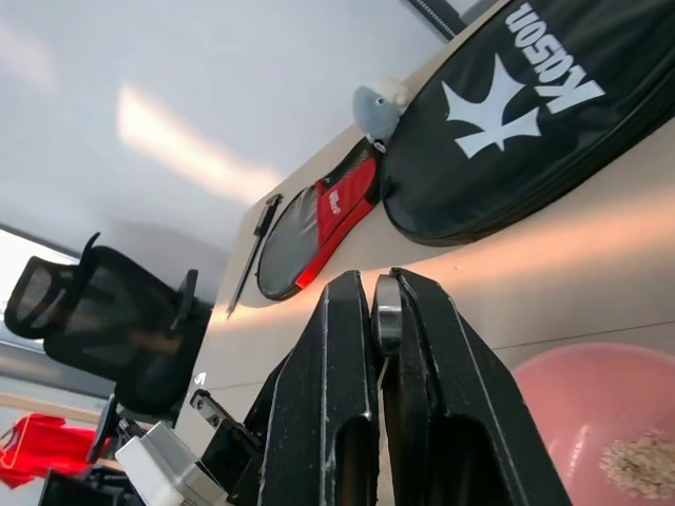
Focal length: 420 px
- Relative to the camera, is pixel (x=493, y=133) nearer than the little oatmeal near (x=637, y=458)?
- No
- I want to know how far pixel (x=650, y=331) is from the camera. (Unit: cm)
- 21.0 centimetres or so.
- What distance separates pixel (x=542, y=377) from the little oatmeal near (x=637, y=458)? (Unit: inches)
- approx 1.9 inches
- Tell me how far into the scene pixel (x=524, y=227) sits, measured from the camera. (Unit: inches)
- The depth is 12.0 inches.
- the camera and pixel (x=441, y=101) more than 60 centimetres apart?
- No
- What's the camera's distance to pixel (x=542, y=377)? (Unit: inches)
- About 8.5 inches from the camera.
